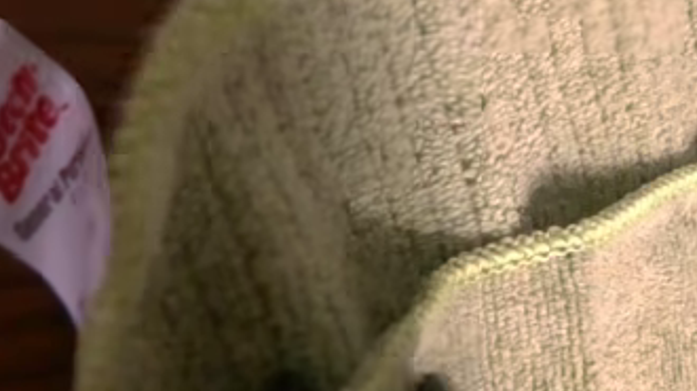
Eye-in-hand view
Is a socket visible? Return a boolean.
false

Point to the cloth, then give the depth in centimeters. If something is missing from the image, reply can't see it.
(624, 163), 13.8 centimetres

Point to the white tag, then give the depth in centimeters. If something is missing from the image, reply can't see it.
(7, 163), 8.4 centimetres

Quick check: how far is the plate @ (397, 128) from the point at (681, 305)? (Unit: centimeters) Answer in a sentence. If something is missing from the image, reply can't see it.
can't see it

